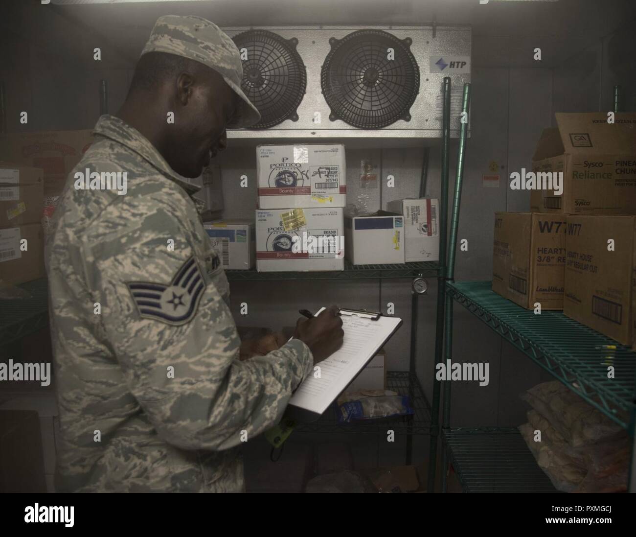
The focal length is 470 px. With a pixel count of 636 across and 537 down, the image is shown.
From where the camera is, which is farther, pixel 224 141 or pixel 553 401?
pixel 553 401

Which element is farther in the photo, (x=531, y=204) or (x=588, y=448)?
(x=531, y=204)

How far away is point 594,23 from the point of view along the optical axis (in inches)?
71.0

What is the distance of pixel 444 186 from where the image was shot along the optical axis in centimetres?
193

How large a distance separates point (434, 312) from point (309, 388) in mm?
1540

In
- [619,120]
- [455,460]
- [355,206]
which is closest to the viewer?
[619,120]

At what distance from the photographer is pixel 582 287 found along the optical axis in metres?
1.21

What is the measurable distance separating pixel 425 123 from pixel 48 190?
1519 mm

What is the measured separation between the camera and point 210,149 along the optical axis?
3.67 ft

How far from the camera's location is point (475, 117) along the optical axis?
240 centimetres

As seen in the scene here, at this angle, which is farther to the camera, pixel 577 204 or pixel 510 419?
pixel 510 419

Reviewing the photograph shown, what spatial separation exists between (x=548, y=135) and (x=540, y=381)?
58.0 inches

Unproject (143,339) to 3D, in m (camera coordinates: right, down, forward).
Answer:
(-0.30, 0.12, 0.79)

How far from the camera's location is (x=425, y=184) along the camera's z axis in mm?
2406

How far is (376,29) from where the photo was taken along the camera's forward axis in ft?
6.11

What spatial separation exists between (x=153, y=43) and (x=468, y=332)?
6.84 ft

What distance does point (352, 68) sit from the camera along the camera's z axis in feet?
6.10

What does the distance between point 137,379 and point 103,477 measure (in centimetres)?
31

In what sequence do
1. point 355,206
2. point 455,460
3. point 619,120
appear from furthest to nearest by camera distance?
1. point 355,206
2. point 455,460
3. point 619,120

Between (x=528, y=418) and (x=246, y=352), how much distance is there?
985mm

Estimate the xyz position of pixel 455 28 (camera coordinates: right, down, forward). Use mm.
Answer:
(553, -969, 1877)

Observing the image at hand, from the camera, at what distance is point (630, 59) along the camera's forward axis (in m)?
1.81

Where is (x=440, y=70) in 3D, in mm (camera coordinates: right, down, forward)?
(496, -803, 1892)
